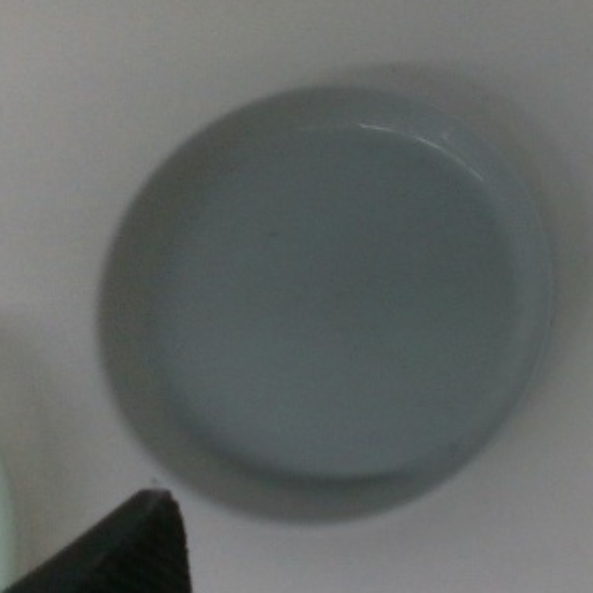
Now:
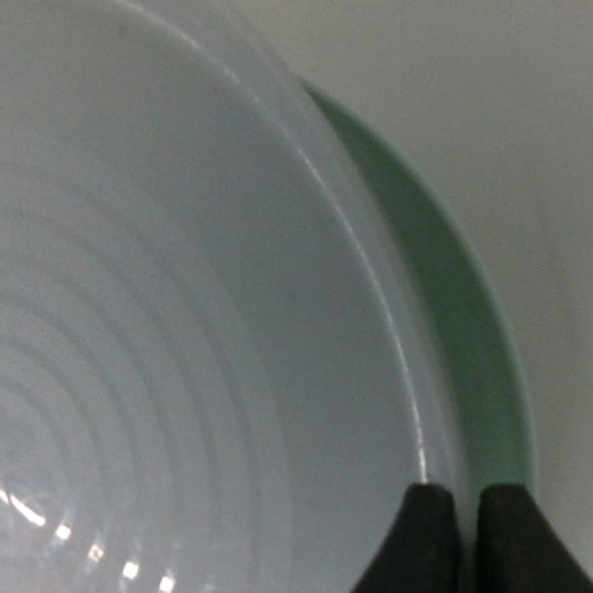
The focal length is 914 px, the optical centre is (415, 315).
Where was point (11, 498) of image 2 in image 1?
out of view
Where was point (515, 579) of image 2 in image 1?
on the gripper
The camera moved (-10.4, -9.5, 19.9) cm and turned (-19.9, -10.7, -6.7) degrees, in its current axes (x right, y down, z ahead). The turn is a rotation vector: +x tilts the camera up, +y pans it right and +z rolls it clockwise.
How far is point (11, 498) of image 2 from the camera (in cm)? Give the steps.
Same point in image 1: out of view, so can't triangulate
Depth by eye ≈ 15.5 cm
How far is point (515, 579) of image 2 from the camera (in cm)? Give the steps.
Same point in image 1: it moves with the camera, so can't triangulate
Depth by eye ≈ 9.3 cm
